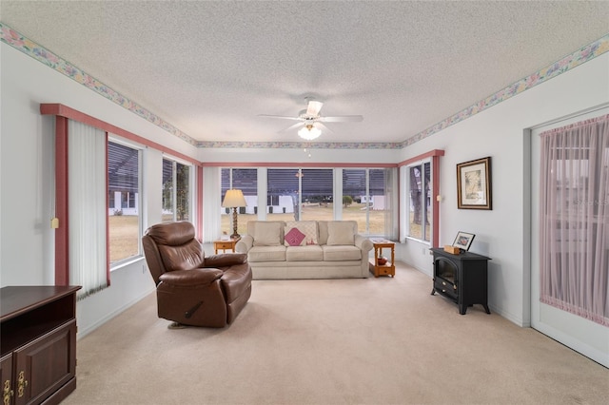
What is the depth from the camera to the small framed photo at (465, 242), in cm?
349.6
